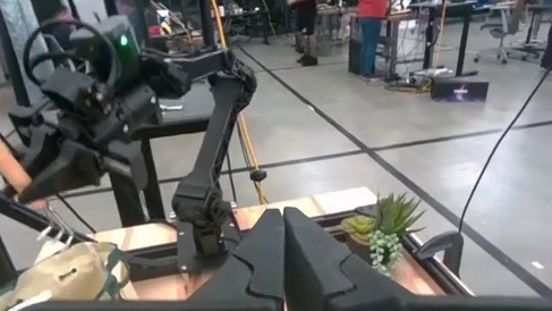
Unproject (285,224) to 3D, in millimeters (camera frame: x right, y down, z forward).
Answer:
(2, 17, 93)

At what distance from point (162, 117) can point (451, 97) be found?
12.888 feet

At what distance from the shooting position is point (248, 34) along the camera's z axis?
7182mm

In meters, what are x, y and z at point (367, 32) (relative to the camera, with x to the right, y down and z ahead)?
(1.202, -1.626, 4.984)

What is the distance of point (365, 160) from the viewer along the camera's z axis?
3.018 m

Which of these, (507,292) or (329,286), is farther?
(507,292)

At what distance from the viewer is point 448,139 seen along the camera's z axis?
3.295m

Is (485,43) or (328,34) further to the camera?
(328,34)

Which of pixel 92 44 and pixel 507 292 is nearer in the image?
pixel 92 44

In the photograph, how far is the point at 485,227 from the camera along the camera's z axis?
2172 mm

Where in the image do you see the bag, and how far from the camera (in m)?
[69, 278], 0.489 m

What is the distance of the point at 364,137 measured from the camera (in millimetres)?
3421

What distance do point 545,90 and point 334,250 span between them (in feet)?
17.175

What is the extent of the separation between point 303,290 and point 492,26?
715.8 centimetres

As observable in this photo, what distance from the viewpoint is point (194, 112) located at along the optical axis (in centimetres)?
108.9

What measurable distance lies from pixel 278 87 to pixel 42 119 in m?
4.874

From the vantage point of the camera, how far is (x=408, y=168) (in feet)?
9.311

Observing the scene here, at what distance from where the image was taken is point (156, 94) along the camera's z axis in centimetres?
49.5
